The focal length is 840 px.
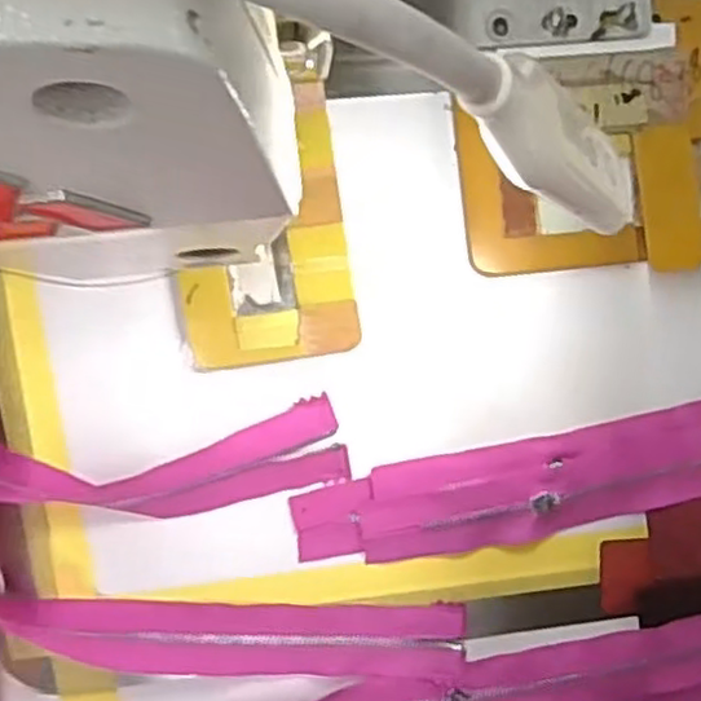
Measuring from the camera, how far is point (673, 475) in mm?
363

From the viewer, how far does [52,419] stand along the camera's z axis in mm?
376

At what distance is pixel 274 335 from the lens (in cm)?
37.0

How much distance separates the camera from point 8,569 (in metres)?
0.40

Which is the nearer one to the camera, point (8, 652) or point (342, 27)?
point (342, 27)

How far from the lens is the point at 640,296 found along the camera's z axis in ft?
1.22

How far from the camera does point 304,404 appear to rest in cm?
36.8

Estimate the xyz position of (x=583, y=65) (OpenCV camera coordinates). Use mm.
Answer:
(100, -118, 374)

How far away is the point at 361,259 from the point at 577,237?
0.310ft

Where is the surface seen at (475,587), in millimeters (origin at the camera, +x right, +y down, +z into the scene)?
(56, 107, 365)

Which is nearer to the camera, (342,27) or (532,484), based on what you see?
(342,27)

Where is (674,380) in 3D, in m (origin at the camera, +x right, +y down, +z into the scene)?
(0.147, 0.014, 0.372)

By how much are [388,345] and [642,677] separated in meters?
0.19

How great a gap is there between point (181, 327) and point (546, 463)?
0.17 m

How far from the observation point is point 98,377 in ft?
1.23

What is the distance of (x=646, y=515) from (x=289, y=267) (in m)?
0.19

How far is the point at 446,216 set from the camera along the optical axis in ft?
1.24

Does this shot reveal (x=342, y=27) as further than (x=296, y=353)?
No

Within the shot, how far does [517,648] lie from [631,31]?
0.27m

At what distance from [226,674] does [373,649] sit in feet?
0.22

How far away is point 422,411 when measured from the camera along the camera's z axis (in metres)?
0.37
